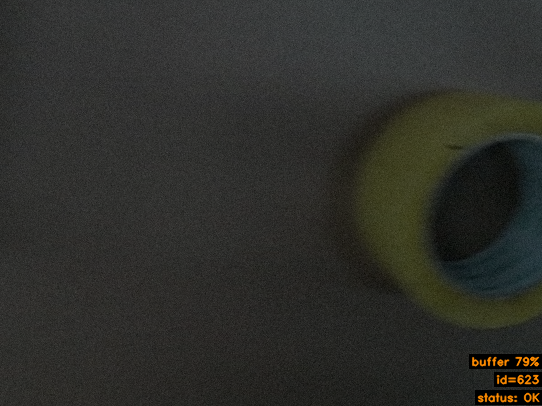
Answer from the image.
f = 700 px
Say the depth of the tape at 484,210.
375 millimetres
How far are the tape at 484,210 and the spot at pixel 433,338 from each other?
75 millimetres
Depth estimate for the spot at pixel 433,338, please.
392 millimetres
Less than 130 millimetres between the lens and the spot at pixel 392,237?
No
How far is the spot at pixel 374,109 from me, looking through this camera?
354 millimetres
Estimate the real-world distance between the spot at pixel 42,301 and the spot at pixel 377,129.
186 millimetres
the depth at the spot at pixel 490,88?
367 millimetres
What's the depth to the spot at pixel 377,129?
356 millimetres
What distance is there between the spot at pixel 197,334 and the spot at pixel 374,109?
145 millimetres
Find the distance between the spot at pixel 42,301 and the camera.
334 millimetres
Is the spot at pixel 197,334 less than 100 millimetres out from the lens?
No
